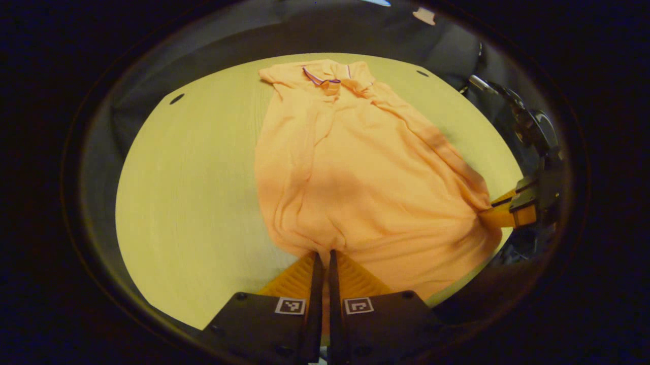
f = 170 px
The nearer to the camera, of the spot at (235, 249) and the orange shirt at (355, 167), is the spot at (235, 249).
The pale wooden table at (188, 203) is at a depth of 15.3 centimetres.
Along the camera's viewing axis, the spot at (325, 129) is 20.0 centimetres out.
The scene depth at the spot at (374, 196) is 16.9 centimetres.
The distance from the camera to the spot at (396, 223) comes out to 15.7 centimetres.
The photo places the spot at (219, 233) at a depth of 14.3 centimetres.
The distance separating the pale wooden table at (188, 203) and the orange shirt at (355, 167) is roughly 21.9 centimetres.
